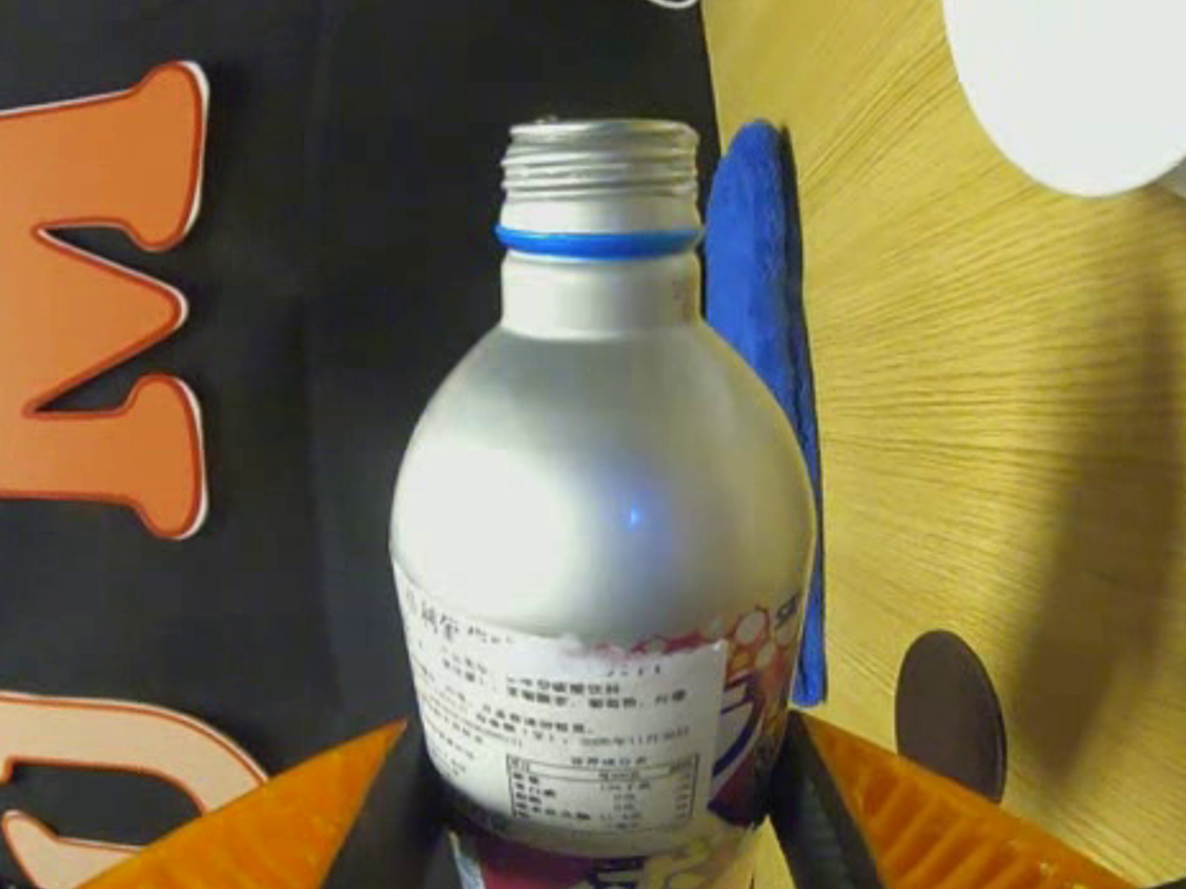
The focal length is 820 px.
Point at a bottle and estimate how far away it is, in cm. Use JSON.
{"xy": [607, 507], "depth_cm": 9.1}
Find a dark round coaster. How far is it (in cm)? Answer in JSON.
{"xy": [949, 698], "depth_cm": 24.4}
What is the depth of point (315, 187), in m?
0.503
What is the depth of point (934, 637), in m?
0.259
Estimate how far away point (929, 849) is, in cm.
9.0
